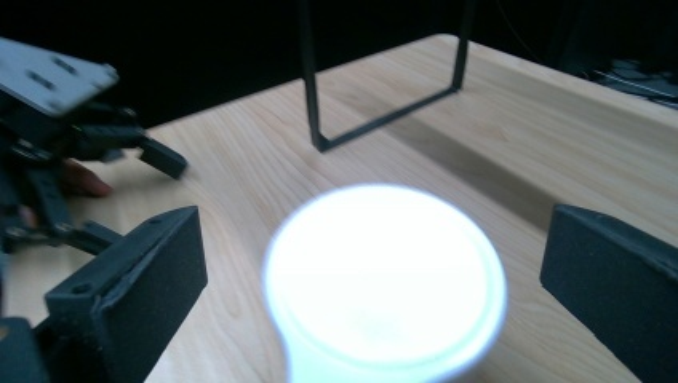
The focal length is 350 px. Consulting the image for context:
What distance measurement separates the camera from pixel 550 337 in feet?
0.633

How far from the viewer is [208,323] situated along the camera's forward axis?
206 mm

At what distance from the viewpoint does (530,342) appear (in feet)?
0.628

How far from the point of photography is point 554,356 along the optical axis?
185mm

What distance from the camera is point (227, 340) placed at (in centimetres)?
19.8

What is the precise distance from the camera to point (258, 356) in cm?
19.1

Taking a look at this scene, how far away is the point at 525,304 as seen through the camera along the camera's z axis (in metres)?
0.208

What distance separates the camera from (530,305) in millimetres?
208
